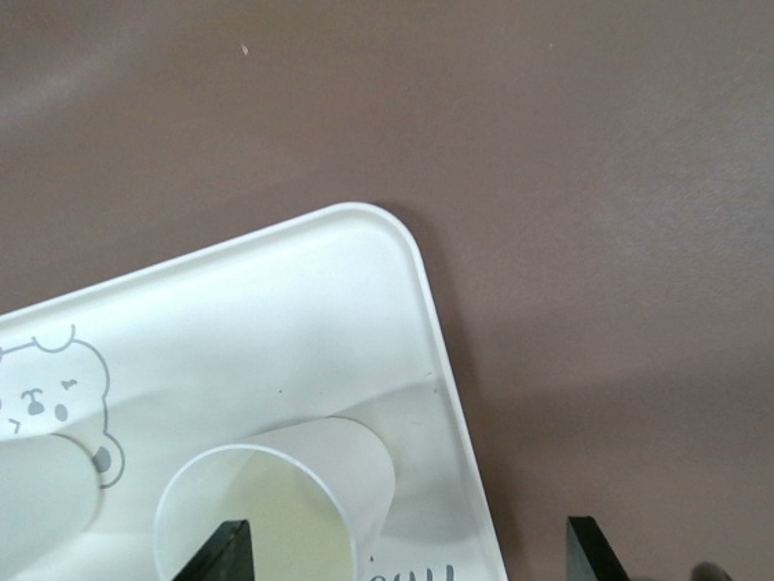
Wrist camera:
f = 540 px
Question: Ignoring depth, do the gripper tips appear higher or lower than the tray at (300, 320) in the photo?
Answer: Lower

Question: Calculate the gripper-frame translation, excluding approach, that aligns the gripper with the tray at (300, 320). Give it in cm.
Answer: Left by 5.8 cm; up by 5.4 cm

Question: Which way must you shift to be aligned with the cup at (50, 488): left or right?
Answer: Left

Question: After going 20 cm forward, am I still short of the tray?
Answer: No

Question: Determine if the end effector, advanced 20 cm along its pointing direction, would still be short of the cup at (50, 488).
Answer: No

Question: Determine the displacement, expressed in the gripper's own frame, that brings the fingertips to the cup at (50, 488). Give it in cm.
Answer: Left by 20.9 cm; down by 4.2 cm; forward by 13.0 cm

